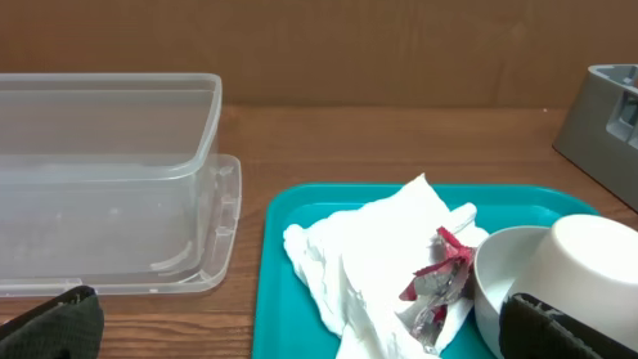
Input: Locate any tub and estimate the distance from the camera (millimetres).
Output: column 44, row 174, 252 mm
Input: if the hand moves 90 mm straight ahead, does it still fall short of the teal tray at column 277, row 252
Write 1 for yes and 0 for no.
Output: 1
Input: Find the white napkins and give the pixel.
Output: column 360, row 278
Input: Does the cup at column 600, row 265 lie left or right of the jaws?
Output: right
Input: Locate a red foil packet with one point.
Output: column 437, row 270
